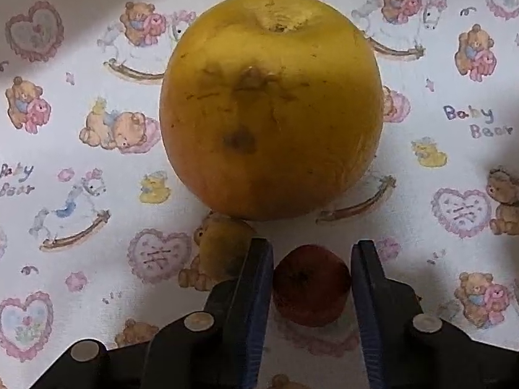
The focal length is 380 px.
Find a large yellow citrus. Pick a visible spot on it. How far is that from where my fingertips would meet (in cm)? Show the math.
Where the fingertips would meet: at (306, 251), depth ≈ 13.1 cm
Large yellow citrus: at (270, 115), depth ≈ 10.9 cm
Ahead = object depth - fingertip depth = 10.9 - 13.1 = -2.2 cm
Right of the fingertips ≈ -1.1 cm
Down from the fingertips ≈ -4.5 cm
Distance = sqrt(ahead^2 + right^2 + down^2) = sqrt((-2.2)^2 + (-1.1)^2 + (-4.5)^2) = 5.1 cm
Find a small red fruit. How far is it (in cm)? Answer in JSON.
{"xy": [310, 285], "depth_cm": 11.6}
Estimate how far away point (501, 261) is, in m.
0.14
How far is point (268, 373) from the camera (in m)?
0.12
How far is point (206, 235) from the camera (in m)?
0.13
